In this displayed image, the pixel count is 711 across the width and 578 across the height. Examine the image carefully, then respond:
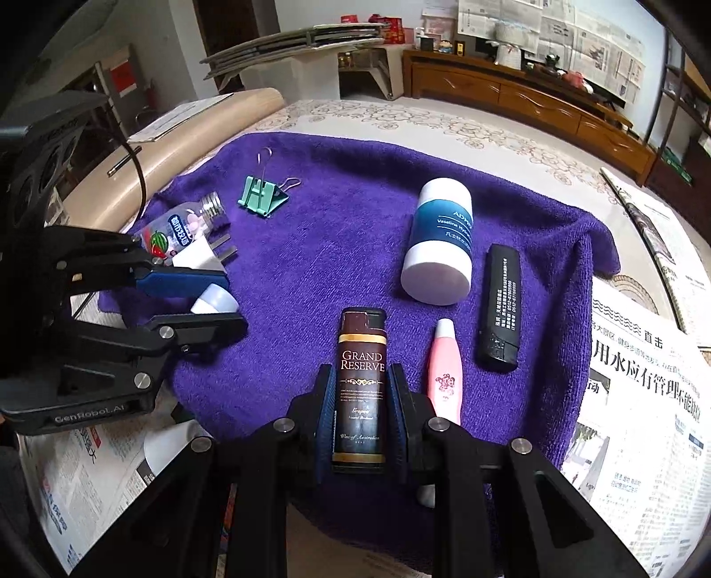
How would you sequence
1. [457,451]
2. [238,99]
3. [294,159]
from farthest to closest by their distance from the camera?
[238,99] → [294,159] → [457,451]

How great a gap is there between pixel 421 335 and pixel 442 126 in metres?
0.301

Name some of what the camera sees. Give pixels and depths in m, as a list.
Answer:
- blue-and-white jar [440,240]: 0.125 m
- black stick [500,307]: 0.131 m
- beige padded roll [187,142]: 0.294 m
- towel [333,245]: 0.177 m
- pink tube [445,378]: 0.114 m

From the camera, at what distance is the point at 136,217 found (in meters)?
0.259

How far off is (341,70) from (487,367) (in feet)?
7.338

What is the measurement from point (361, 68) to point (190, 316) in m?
2.135

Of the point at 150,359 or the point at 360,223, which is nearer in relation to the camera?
the point at 150,359

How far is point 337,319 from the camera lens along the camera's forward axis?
0.486 ft

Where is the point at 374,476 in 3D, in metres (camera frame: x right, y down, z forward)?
(0.006, 0.075, 0.102)

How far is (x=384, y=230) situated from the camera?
181 mm

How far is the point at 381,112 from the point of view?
33.2cm

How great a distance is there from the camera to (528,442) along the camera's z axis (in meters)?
0.064

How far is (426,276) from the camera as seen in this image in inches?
5.04

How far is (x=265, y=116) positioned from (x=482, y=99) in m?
1.669

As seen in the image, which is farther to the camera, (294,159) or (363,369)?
(294,159)

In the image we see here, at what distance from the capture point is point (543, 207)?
14.7 centimetres

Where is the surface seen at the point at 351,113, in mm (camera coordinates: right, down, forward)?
(-14, -284, 338)

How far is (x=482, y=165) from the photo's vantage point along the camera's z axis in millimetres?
236
